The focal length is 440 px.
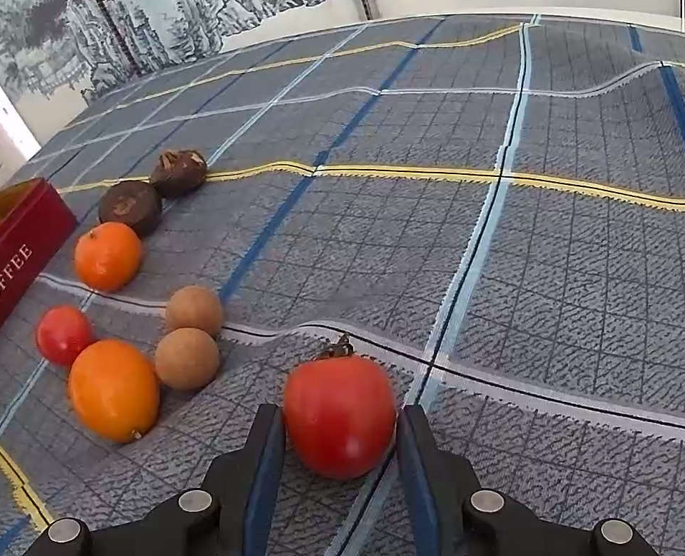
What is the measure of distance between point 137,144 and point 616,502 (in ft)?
1.54

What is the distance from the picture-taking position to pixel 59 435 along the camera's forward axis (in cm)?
16.5

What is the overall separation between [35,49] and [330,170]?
1.00 m

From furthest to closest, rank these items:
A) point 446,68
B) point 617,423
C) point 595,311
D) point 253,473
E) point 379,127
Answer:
point 446,68 → point 379,127 → point 595,311 → point 617,423 → point 253,473

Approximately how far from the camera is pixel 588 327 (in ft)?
0.44

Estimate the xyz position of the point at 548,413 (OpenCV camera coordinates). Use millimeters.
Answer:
(62, 40, 118)

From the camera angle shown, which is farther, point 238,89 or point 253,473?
point 238,89

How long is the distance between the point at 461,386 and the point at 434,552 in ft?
0.24

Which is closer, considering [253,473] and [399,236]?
[253,473]

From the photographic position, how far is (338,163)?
9.76 inches

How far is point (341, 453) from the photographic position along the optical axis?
0.344 feet

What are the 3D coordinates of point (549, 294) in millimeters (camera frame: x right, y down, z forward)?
(75, 5, 148)

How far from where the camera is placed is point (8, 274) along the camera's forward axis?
258 mm

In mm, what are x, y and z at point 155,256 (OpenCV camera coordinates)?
(-108, -14, 241)

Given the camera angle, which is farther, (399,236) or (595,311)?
(399,236)

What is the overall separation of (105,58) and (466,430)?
0.99 metres

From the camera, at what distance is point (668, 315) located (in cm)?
12.6

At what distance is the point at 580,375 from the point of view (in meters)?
0.12

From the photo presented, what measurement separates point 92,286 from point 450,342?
7.42 inches

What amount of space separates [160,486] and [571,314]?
5.78 inches

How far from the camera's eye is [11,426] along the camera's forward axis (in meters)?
0.18

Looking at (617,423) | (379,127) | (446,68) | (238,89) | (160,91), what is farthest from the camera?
(160,91)

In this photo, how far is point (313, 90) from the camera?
353mm
